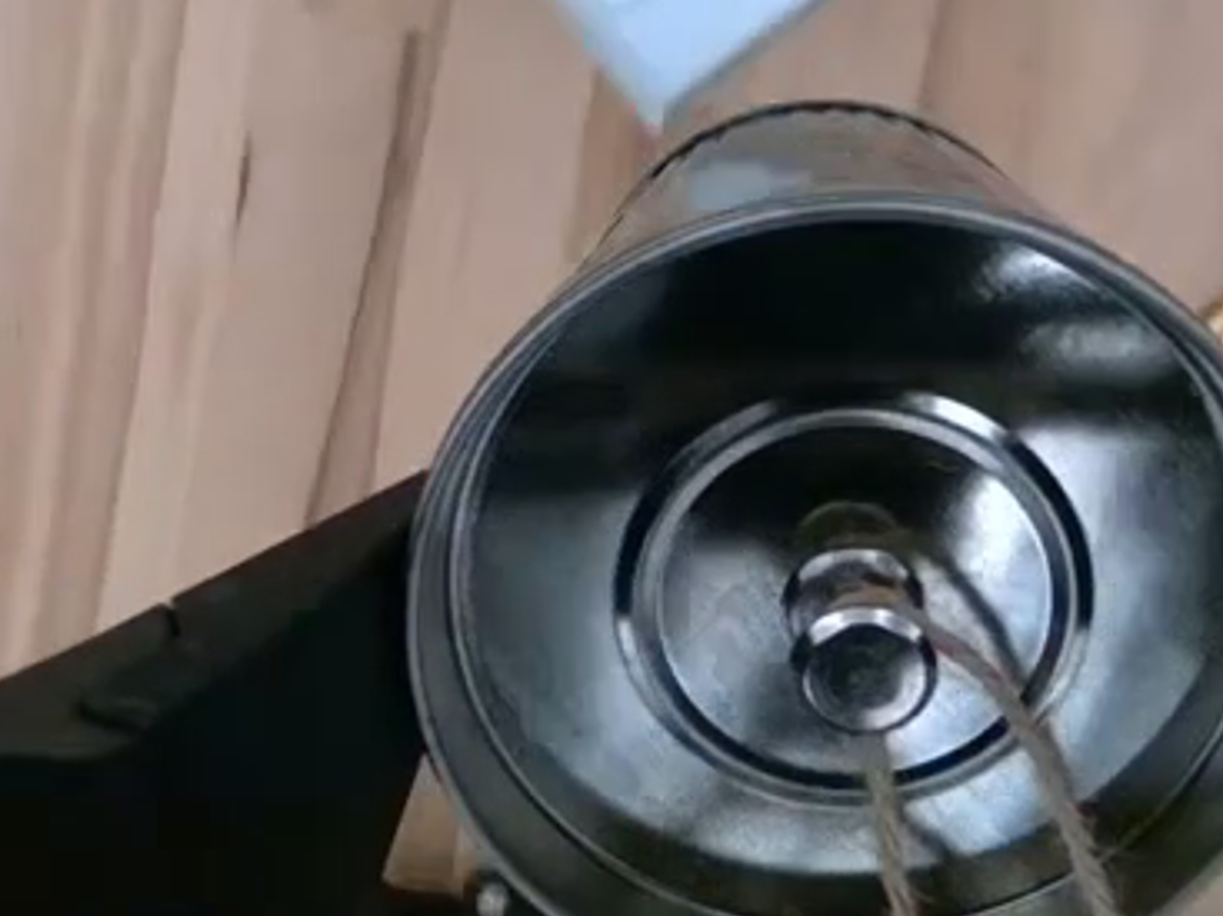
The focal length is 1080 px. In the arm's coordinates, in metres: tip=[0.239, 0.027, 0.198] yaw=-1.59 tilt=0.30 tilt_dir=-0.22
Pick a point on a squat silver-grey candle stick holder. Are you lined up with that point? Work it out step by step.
Squat silver-grey candle stick holder: pixel (861, 597)
Where the gripper would land: (852, 528)
Gap right in the image ≈ -0.004 m
Gap up in the image ≈ 0.001 m
Image right, in the arm's axes = (cos(yaw), sin(yaw)) = (cos(-1.59), sin(-1.59)) = (-0.019, -1.000)
Image up, in the arm's axes = (-sin(yaw), cos(yaw)) = (1.000, -0.019)
Move = gap right × image right + gap up × image up = -0.004 × (-0.019, -1.000) + 0.001 × (1.000, -0.019) = (0.001, 0.004) m
New position = tip + move = (0.239, 0.027) + (0.001, 0.004) = (0.240, 0.031) m
Length of the move = √(0.001² + 0.004²) = 0.004 m
Lined up (within 0.02 m)? 0.004 < 0.02, so yes
